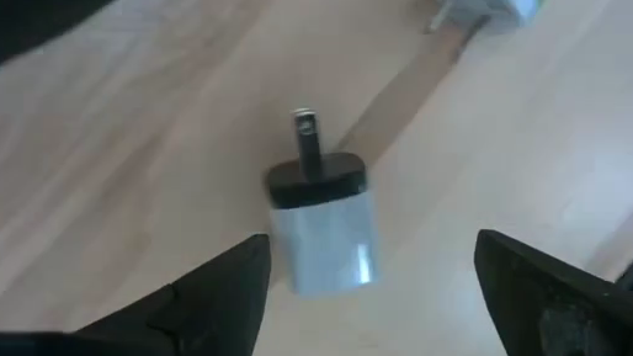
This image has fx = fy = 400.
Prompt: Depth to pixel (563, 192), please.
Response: 15.6 cm

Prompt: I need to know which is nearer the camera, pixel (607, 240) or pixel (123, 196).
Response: Pixel (123, 196)

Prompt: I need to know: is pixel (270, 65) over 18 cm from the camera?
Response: No

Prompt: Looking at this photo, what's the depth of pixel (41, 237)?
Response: 12.3 cm

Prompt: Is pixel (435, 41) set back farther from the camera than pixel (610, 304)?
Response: Yes

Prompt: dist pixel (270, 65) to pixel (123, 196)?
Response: 6.0 cm

